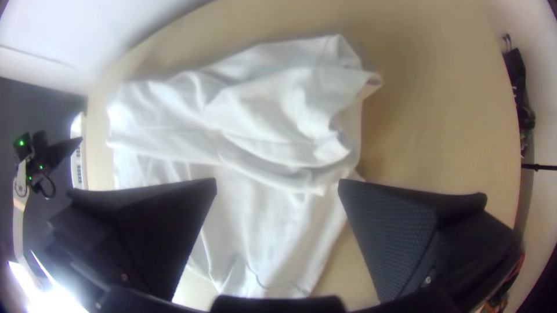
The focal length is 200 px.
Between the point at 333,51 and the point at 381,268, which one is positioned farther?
the point at 333,51

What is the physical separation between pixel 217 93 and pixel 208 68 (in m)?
0.064

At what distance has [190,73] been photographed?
0.913 ft

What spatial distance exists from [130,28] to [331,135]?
833mm

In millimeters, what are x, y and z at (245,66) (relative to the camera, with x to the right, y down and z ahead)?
(-43, -85, 245)

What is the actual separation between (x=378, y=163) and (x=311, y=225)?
0.367ft

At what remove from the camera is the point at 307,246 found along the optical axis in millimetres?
230

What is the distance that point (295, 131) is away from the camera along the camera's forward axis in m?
0.197

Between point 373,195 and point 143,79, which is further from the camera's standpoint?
point 143,79

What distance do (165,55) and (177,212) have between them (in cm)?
39.2

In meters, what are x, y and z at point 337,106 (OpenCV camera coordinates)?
(0.055, -0.024, 0.180)

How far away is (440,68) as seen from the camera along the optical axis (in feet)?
0.628

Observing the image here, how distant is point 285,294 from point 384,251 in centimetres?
25.9

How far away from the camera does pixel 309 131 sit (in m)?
0.189

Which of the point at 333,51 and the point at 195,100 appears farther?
the point at 195,100

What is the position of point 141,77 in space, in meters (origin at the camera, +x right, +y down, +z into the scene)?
(-0.317, -0.128, 0.368)

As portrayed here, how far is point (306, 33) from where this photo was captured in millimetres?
254

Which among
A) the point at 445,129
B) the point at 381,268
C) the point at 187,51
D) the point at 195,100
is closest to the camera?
the point at 381,268

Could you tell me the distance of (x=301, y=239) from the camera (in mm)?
234

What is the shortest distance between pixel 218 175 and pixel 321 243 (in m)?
0.172

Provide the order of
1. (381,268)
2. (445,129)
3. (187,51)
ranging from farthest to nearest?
1. (187,51)
2. (445,129)
3. (381,268)

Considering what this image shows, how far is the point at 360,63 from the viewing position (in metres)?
0.209

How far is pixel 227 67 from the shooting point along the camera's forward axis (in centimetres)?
25.9
